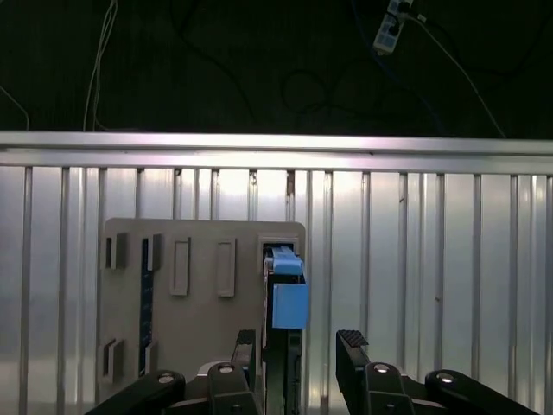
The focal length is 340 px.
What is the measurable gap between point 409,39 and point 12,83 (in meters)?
1.422

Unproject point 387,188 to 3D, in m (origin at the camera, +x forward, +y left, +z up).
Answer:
(0.365, -0.120, 0.026)

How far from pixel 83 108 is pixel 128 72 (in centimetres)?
20.5

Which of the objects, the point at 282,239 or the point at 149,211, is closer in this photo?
the point at 282,239

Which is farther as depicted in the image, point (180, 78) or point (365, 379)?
point (180, 78)

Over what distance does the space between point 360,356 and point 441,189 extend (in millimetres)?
288

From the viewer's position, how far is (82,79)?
120.5 centimetres

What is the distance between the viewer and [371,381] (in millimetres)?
104

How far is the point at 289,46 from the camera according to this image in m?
1.199

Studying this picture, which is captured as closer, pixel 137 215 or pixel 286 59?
pixel 137 215

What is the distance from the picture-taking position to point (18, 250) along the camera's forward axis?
35.9 cm

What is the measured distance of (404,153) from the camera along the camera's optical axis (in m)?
0.363

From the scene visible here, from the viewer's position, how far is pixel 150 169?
363 millimetres

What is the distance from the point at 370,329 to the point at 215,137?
0.854 ft

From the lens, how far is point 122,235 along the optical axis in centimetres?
34.2

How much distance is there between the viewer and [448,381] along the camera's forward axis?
108 mm

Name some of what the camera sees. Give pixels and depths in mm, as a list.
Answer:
- holder [193,321]: 350 mm

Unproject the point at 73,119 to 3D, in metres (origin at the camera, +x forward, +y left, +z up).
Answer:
(1.202, 0.716, 0.329)
